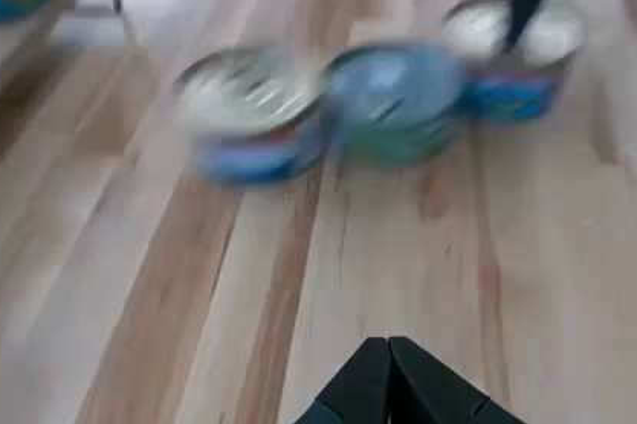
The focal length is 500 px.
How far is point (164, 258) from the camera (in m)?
0.265
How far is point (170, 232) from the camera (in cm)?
27.5
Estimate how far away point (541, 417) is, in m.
0.208
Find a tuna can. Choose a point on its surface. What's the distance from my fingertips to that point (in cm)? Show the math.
Where the fingertips would meet: pixel (392, 362), depth ≈ 11.0 cm
Tuna can: pixel (396, 80), depth ≈ 28.6 cm
Ahead = object depth - fingertip depth = 28.6 - 11.0 = 17.6 cm
Right of the fingertips ≈ 1.9 cm
Down from the fingertips ≈ -13.3 cm
Straight-line distance = √(ahead² + right² + down²) = √(17.6² + 1.9² + (-13.3)²) = 22.1 cm
